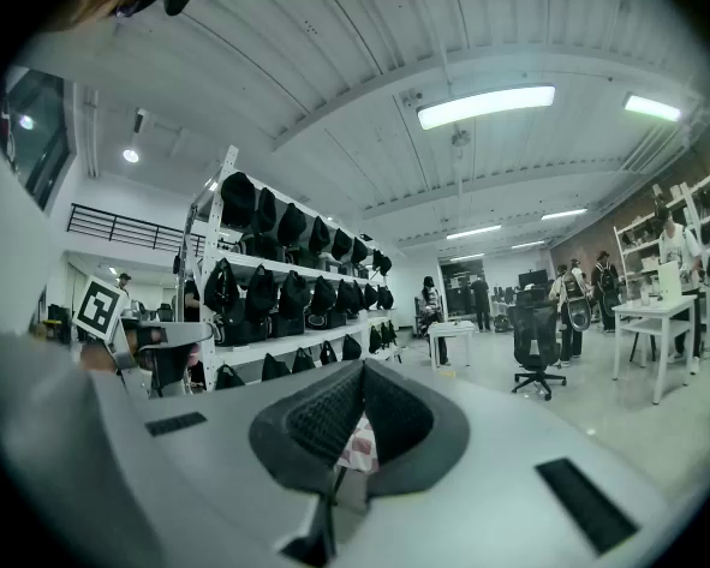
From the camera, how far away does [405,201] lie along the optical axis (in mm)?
2714

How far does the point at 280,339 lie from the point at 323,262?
2.397ft

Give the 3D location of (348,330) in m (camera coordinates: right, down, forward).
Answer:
(-0.048, 0.366, 1.391)

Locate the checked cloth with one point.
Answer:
[356,442]

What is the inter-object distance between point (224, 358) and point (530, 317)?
92.64 inches

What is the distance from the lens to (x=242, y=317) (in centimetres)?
66.7

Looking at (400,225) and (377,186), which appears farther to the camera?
(400,225)

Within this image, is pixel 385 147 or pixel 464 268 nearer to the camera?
pixel 385 147

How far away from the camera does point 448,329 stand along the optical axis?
222.0 centimetres

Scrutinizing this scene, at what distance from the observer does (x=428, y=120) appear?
101.8cm

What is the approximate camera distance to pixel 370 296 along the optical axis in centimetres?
168.6

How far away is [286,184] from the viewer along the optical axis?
219.4 centimetres

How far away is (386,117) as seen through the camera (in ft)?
4.24

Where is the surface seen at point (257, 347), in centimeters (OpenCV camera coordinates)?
(-44.8, 29.6, 76.5)

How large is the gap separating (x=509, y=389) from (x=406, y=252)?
4.10 m

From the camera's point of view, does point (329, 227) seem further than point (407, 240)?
No

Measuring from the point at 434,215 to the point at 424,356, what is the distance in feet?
9.56

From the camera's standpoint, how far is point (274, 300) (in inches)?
30.93
